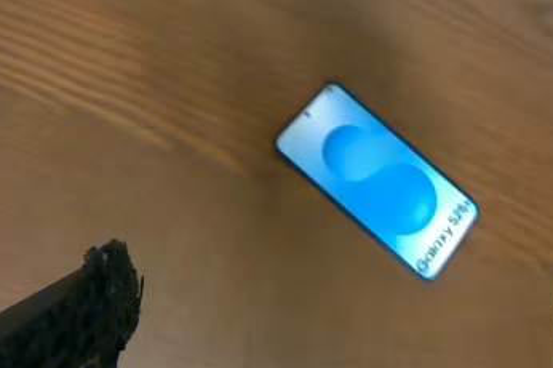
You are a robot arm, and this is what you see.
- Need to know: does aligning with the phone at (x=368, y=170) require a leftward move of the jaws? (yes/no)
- no
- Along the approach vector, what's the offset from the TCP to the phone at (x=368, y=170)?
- 0.269m
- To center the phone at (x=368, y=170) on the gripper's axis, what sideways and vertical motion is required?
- right: 0.015m; down: 0.148m
